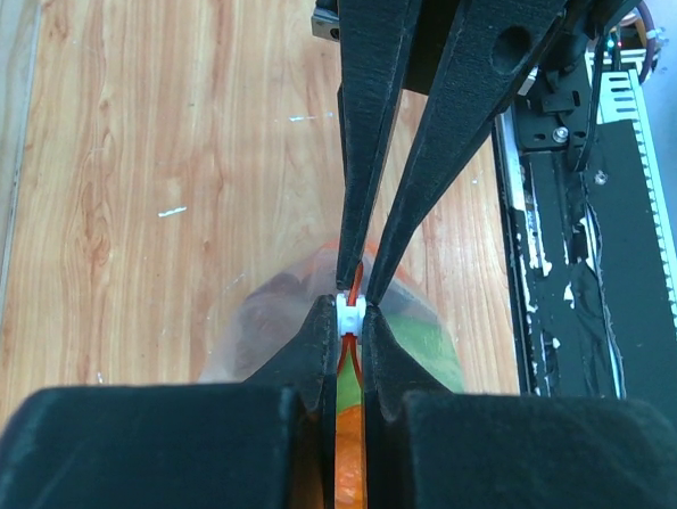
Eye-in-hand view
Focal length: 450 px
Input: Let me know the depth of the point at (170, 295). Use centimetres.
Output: 39.3
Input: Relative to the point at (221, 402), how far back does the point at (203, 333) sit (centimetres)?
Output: 35.0
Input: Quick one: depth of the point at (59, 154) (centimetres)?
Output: 43.1
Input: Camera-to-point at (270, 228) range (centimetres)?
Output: 39.8
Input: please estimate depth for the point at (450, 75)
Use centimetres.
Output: 10.2
